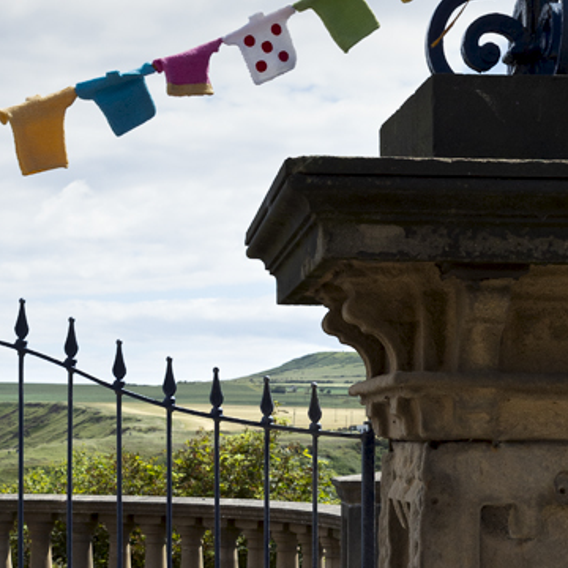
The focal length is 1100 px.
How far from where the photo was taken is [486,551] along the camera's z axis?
234 centimetres

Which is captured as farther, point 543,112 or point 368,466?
point 368,466

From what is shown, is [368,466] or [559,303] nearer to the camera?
[559,303]

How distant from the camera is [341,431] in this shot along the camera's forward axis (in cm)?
347

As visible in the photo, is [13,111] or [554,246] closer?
[554,246]

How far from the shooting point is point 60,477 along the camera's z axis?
16.7m

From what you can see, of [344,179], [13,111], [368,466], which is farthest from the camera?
[13,111]

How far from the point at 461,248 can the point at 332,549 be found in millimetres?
3658

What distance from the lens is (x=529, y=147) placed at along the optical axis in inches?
92.6

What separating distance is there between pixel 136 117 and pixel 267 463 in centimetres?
168

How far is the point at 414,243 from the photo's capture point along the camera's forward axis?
2184 mm

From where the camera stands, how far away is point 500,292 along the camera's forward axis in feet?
7.40

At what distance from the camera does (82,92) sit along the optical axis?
14.4 feet

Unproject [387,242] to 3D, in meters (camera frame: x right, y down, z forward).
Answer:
(0.20, -0.08, 2.18)

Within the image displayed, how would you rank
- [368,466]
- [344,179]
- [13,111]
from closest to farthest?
[344,179]
[368,466]
[13,111]

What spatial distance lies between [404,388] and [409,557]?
387 mm

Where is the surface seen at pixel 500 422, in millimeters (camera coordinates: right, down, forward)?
(466, 296, 2350)

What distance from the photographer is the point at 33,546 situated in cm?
663

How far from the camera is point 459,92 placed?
7.70 feet

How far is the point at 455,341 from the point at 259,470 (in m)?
14.2

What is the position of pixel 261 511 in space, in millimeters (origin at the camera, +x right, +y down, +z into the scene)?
(-124, 1238, 5892)

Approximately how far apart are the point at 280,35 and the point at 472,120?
228 centimetres

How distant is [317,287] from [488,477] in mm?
557
